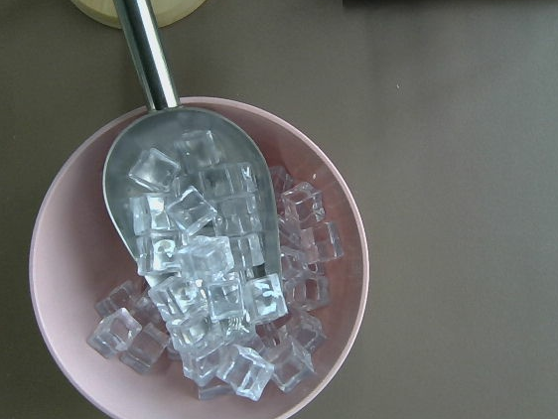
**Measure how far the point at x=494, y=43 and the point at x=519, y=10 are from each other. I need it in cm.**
Around 3.2 centimeters.

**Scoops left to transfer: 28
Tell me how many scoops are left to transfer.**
28 scoops

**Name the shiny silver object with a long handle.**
It is a metal scoop.

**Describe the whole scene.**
A pink bowl holding clear, ice-like cubes sits on a plain grey-brown surface. A metal scoop rests in the bowl with cubes piled on it, and its handle points toward the top of the photo. Parts of a pale round object and a dark object show at the top edge.

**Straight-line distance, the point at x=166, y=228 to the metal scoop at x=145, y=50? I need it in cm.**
10.0 centimeters or so.

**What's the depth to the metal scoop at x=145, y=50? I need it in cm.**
The depth is 24.2 centimeters.

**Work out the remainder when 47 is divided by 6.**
5

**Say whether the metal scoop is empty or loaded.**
The scoop is loaded with clear cubes.

